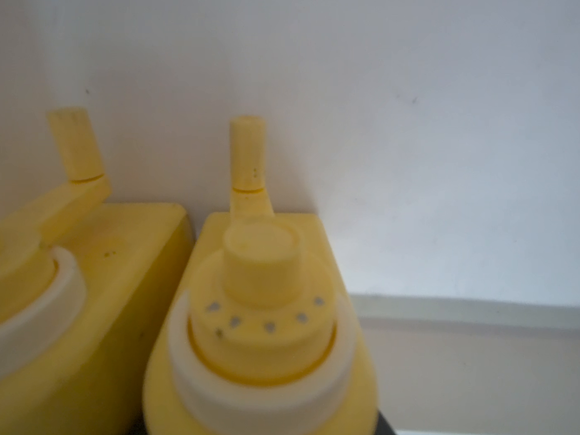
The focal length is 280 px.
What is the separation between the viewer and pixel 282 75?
9.3 centimetres

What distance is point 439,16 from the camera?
0.089 m

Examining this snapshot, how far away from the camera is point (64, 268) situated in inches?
2.19

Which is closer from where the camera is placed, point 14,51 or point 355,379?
point 355,379

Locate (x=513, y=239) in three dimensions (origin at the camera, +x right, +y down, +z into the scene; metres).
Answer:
(0.093, 0.009, 0.127)

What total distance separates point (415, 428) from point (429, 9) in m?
0.140

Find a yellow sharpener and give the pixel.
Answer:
[261,347]

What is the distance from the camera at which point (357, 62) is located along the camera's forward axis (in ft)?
0.306

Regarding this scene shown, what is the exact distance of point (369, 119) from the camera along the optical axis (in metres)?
0.101

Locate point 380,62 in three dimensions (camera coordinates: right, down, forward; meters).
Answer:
(0.028, -0.046, 0.094)

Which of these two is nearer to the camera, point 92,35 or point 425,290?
point 92,35

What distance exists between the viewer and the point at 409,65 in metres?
0.095

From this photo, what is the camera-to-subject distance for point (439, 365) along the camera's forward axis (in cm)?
13.8

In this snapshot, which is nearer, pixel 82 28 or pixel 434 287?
pixel 82 28

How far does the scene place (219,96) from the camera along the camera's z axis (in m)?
0.095

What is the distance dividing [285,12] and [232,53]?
0.064 feet

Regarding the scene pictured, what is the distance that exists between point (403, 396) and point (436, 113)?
0.355 feet

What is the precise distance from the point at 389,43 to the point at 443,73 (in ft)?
0.067
